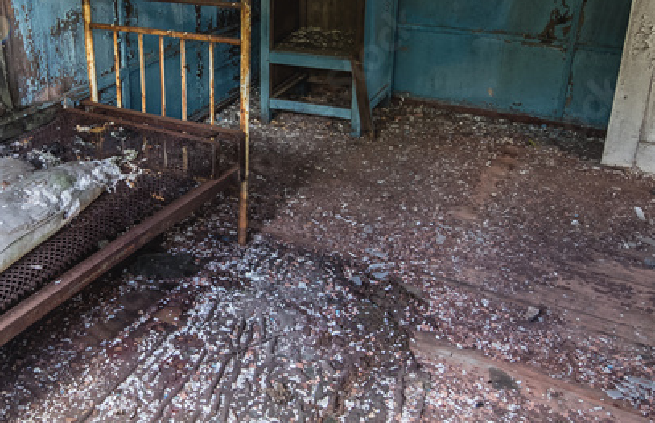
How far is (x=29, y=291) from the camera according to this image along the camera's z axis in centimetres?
200

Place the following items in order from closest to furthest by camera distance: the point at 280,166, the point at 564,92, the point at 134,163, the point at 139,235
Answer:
the point at 139,235, the point at 134,163, the point at 280,166, the point at 564,92

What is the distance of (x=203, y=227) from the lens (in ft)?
10.7

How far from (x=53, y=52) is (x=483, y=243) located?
2103 mm

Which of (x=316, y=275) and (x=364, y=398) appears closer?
(x=364, y=398)

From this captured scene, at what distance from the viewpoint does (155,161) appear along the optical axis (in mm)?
2898

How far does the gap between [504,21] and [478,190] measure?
1.38 m

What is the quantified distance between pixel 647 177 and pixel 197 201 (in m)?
2.50

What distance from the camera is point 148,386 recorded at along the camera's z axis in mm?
2281

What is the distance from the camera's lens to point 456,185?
12.7ft

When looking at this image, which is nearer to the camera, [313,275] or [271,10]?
[313,275]

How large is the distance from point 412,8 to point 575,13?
916 millimetres

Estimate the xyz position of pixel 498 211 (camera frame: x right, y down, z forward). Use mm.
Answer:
(735, -20, 3658)

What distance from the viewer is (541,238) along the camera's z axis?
345 centimetres

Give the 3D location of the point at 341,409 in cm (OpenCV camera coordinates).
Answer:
(1, 59, 233)

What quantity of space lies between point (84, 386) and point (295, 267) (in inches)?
41.1

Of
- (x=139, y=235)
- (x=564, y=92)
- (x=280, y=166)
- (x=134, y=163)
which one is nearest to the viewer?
(x=139, y=235)

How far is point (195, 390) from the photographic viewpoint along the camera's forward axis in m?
2.29

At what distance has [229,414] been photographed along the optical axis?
7.30 ft

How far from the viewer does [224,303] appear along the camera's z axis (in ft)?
8.96

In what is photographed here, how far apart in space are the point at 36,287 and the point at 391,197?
2.05m

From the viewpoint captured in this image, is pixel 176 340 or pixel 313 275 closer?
pixel 176 340

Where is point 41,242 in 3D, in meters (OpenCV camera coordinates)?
(-0.92, 0.10, 2.17)
